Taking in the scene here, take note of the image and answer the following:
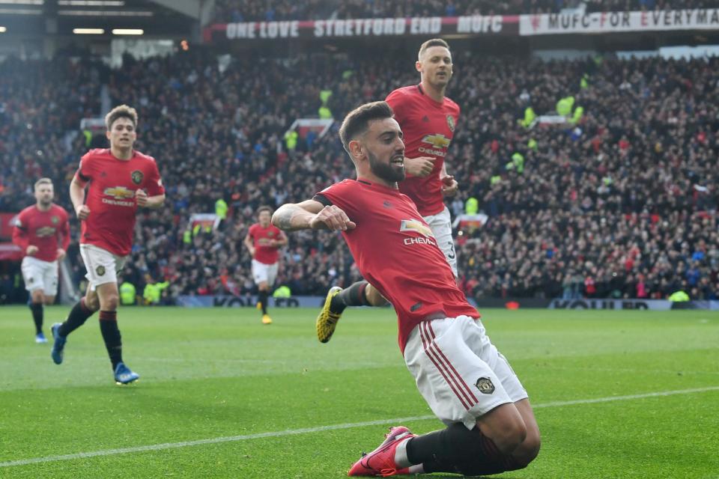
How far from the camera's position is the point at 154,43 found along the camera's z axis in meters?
44.8

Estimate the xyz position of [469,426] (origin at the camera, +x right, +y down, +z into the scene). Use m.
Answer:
(0.51, 0.86, 4.79)

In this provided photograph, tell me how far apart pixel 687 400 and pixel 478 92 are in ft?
96.8

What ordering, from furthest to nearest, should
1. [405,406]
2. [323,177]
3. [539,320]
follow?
[323,177], [539,320], [405,406]

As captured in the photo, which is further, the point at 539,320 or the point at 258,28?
the point at 258,28

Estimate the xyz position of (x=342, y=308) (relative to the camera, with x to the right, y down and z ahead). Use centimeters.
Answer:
(-12, 51, 762)

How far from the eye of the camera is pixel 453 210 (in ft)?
110

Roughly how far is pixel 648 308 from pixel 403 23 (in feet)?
50.7

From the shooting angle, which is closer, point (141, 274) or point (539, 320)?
point (539, 320)

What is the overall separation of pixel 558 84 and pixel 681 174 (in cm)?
683

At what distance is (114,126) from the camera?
31.8ft

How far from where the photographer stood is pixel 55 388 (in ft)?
29.3

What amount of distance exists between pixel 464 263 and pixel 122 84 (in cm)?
1783

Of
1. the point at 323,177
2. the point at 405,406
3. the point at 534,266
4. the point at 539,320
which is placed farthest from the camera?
the point at 323,177

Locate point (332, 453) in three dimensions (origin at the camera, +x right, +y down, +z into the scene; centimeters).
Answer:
(-15, 117, 572)

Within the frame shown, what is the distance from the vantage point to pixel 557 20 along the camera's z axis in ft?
120

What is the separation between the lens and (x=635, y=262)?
94.7 feet

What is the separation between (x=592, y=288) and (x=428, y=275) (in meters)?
25.0

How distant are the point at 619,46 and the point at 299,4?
12.4 m

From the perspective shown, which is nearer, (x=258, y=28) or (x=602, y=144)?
(x=602, y=144)

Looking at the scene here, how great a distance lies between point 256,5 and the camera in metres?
41.6

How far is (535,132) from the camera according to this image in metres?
34.5

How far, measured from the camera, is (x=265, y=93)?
4009cm
